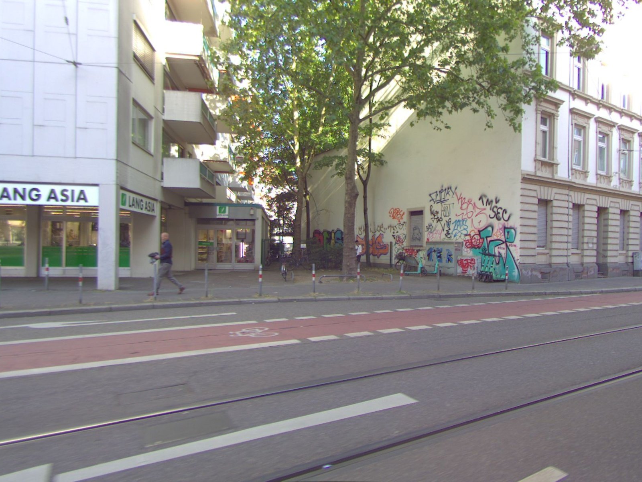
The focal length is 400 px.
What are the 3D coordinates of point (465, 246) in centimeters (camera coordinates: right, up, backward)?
(692, -25, -1873)

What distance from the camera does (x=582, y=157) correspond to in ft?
62.2

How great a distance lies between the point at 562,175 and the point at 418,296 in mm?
10693

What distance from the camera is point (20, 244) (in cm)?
1638

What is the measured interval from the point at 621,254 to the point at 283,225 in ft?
82.6

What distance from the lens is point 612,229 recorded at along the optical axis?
2098 cm

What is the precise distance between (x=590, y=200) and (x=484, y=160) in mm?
6437

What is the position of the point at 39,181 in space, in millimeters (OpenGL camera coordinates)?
(-8965, 1809, -12884)

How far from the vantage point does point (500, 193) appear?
17.1 meters

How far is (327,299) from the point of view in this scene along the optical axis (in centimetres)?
1154

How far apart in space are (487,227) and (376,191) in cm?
875

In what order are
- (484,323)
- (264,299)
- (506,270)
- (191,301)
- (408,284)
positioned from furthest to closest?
(506,270) > (408,284) > (264,299) > (191,301) > (484,323)

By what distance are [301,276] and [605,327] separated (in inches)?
465

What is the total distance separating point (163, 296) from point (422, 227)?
1445 centimetres

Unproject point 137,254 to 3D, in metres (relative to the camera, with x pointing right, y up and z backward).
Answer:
(-7.63, -0.52, -16.70)

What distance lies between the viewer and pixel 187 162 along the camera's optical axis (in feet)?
56.1

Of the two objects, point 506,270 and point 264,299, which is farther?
point 506,270

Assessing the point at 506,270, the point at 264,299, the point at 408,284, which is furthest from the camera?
the point at 506,270

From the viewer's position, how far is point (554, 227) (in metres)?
17.6

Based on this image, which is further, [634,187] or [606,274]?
[634,187]

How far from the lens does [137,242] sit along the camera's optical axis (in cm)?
1671

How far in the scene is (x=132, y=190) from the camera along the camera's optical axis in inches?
566

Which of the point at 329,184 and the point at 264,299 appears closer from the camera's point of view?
the point at 264,299
